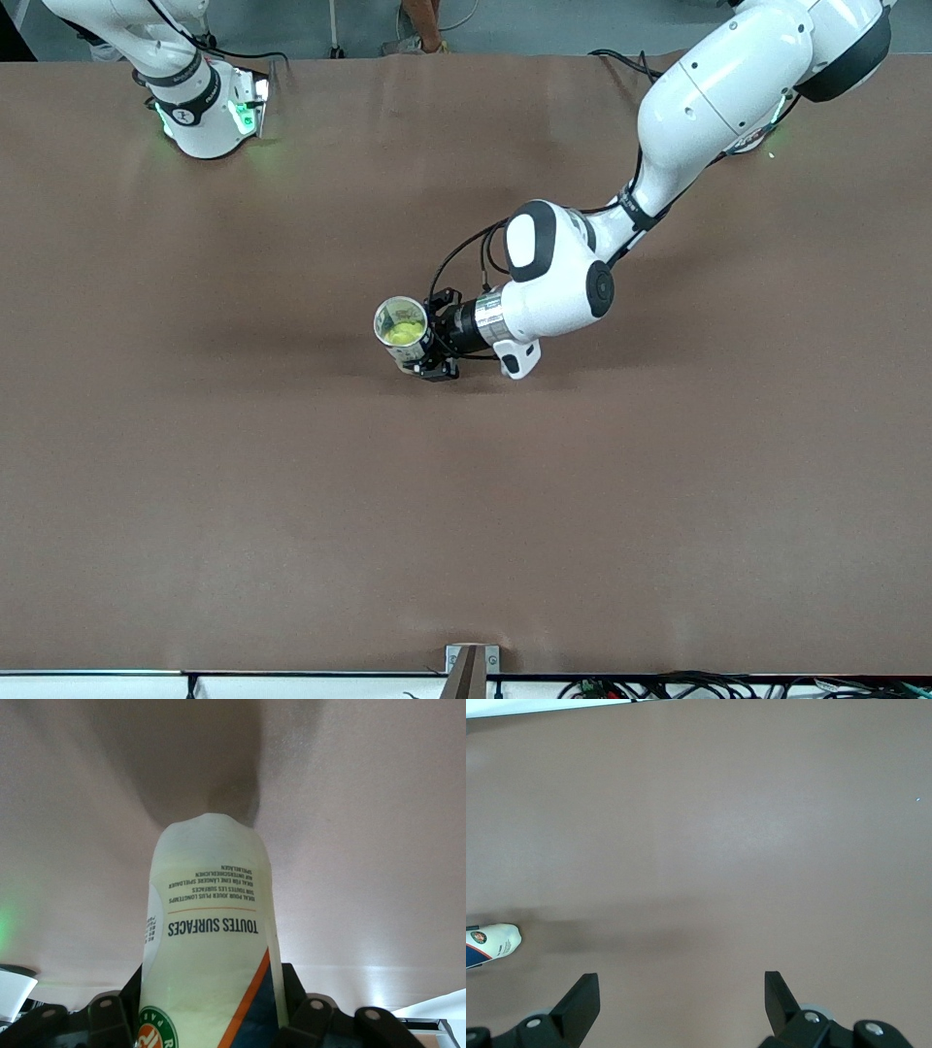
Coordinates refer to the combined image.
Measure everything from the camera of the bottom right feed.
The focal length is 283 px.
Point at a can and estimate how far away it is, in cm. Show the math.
Location: (491, 943)
Edge pixels: (491, 925), (494, 959)
Size in the image = √((494 - 491)² + (959 - 925)²) = 34 px
Physical size ≈ 7.1 cm
Depth = focal length × physical size / size in the image = 283 × 7.1 / 34 = 59.1 cm
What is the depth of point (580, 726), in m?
0.62
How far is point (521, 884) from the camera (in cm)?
64.4
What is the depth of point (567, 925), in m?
0.65
